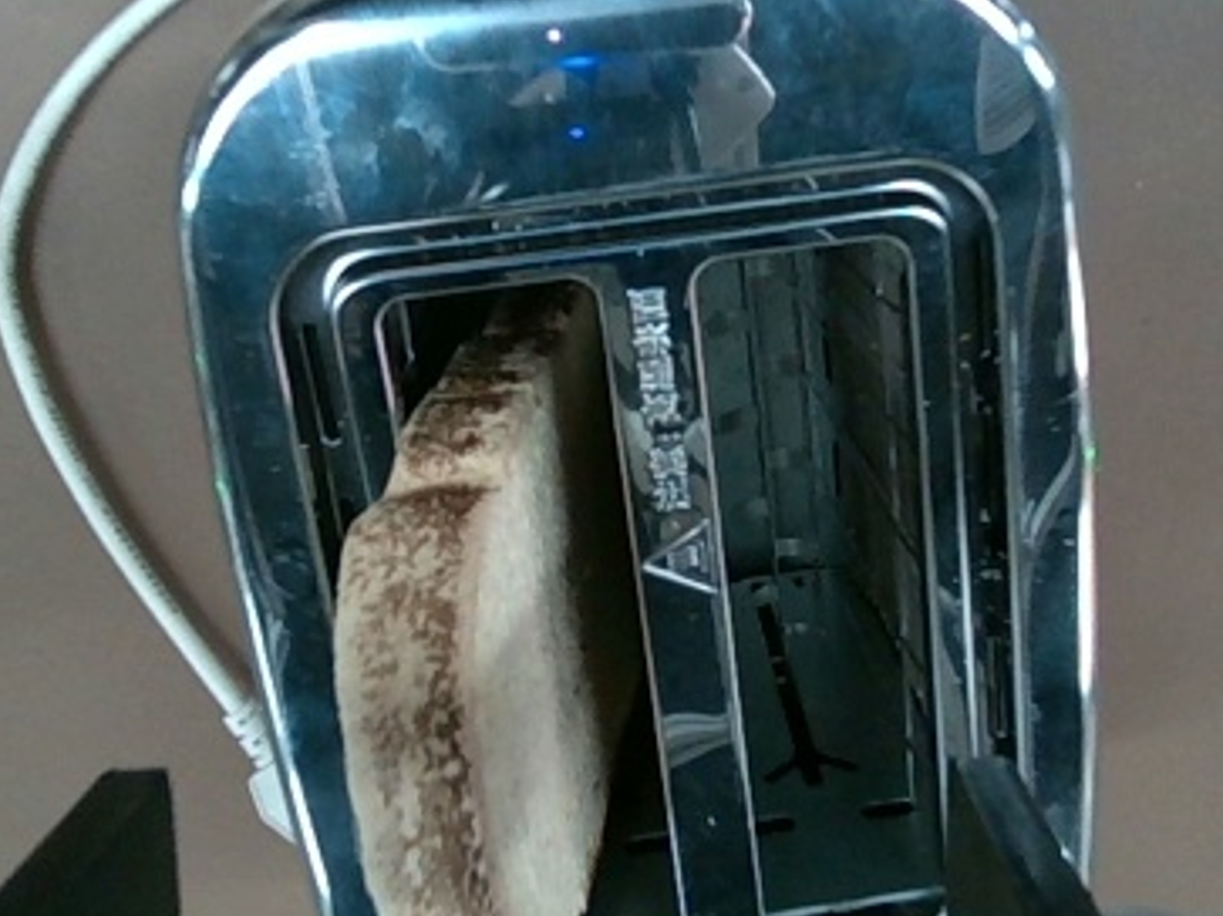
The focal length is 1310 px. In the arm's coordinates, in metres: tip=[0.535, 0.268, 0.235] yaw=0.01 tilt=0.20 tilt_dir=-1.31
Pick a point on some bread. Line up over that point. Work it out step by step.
Bread: pixel (486, 631)
Where the gripper would land: (572, 559)
Error right in the picture ≈ -0.013 m
Error up in the picture ≈ 0.004 m
Picture right, in the arm's axes = (cos(yaw), sin(yaw)) = (cos(0.01), sin(0.01)) = (1.000, 0.010)
Picture up, in the arm's axes = (-sin(yaw), cos(yaw)) = (-0.010, 1.000)
Move = error right × picture right + error up × picture up = -0.013 × (1.000, 0.010) + 0.004 × (-0.010, 1.000) = (-0.013, 0.004) m
Goal = tip + move = (0.535, 0.268) + (-0.013, 0.004) = (0.522, 0.272) m
Distance to move = √((-0.013)² + 0.004²) = 0.014 m
Lined up already (within 0.02 m)? 0.014 < 0.02, so yes
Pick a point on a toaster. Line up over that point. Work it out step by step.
Toaster: pixel (763, 119)
Where the gripper would land: (572, 559)
Error right in the picture ≈ 0.032 m
Error up in the picture ≈ 0.076 m
Picture right, in the arm's axes = (cos(yaw), sin(yaw)) = (cos(0.01), sin(0.01)) = (1.000, 0.010)
Picture up, in the arm's axes = (-sin(yaw), cos(yaw)) = (-0.010, 1.000)
Move = error right × picture right + error up × picture up = 0.032 × (1.000, 0.010) + 0.076 × (-0.010, 1.000) = (0.031, 0.076) m
Goal = tip + move = (0.535, 0.268) + (0.031, 0.076) = (0.566, 0.344) m
Distance to move = √(0.031² + 0.076²) = 0.082 m
Lined up already (within 0.02 m)? 0.082 ≥ 0.02, so no
